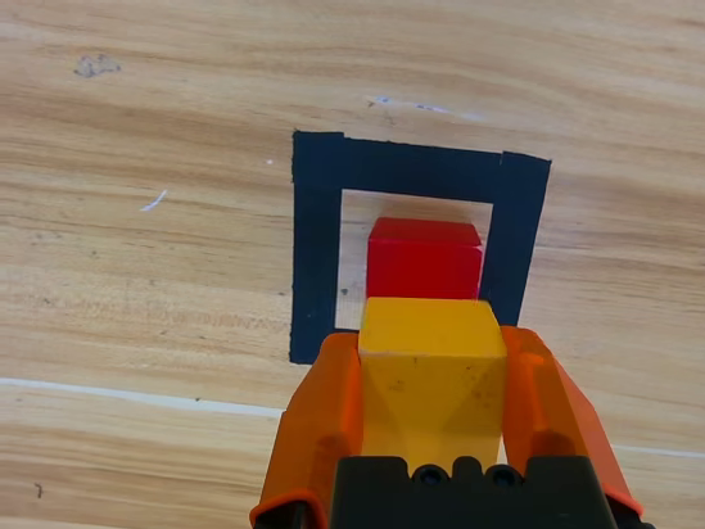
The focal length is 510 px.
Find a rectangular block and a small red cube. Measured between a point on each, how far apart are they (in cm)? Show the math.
Rectangular block: pixel (433, 353), depth ~ 13.0 cm
Small red cube: pixel (416, 257), depth ~ 17.3 cm
Difference across the image ~ 3.0 cm
Depth difference = 17.3 - 13.0 = 4.3 cm
Total distance = sqrt(difference across the image**2 + depth difference**2) = sqrt(3.0**2 + 4.3**2) = 5.2 cm
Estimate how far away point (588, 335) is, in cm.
22.7
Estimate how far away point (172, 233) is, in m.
0.21
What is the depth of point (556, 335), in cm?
22.8
